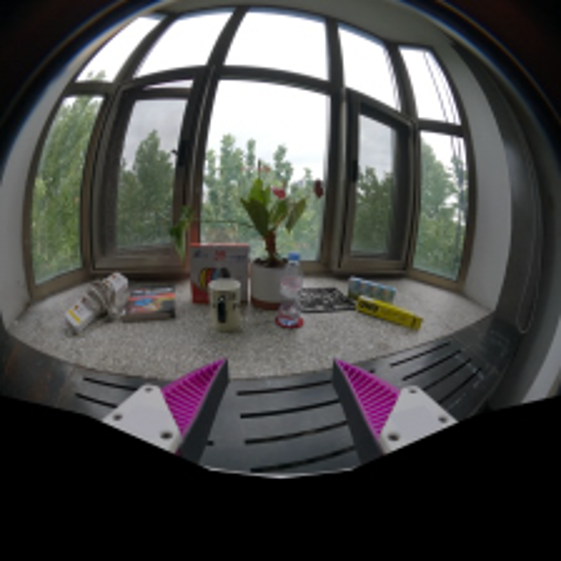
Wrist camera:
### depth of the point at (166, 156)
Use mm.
823 mm

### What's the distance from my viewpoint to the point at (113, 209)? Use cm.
82.3 cm

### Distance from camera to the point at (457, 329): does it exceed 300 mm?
yes

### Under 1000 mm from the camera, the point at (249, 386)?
yes

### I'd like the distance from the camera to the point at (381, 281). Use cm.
119.4 cm

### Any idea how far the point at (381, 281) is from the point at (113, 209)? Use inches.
60.5 in

